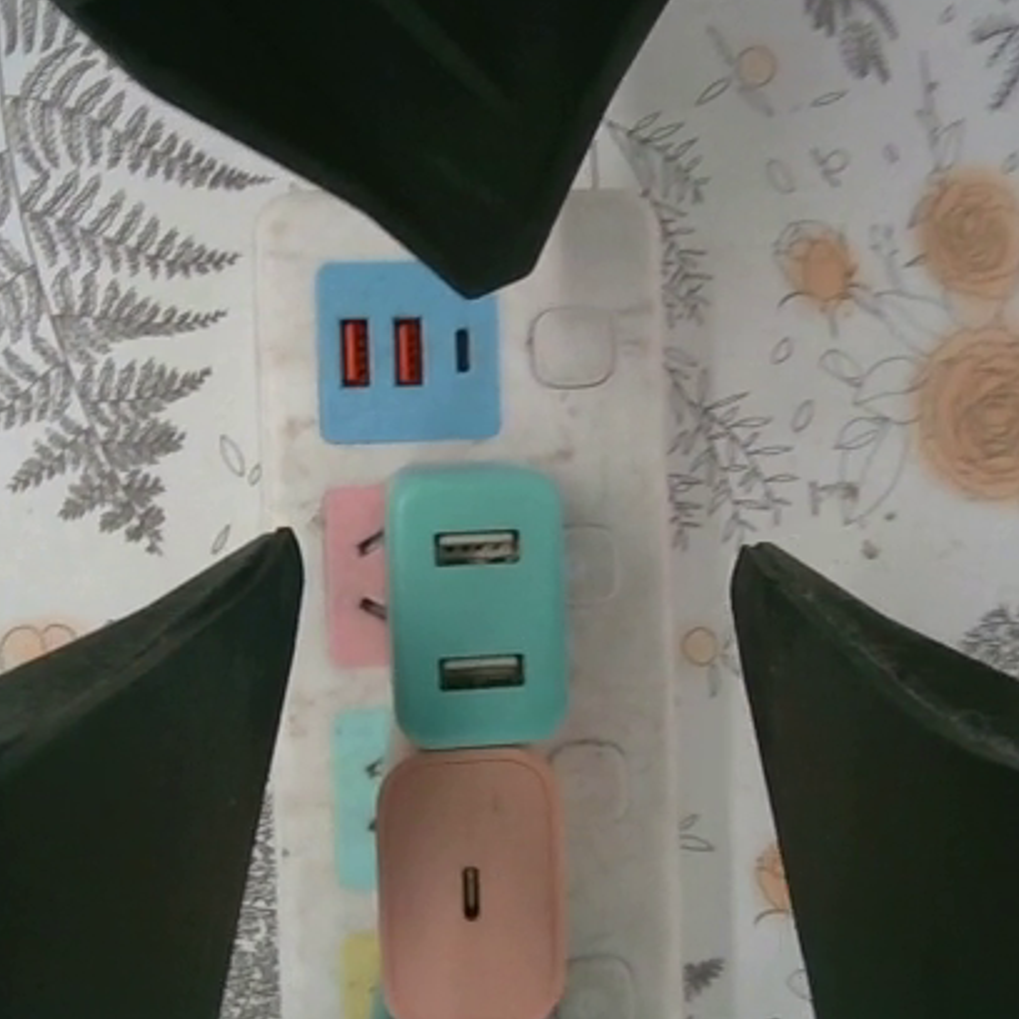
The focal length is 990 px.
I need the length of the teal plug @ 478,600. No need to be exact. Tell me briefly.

Based on the photo, the length of the teal plug @ 478,600 is estimated at 4 centimetres.

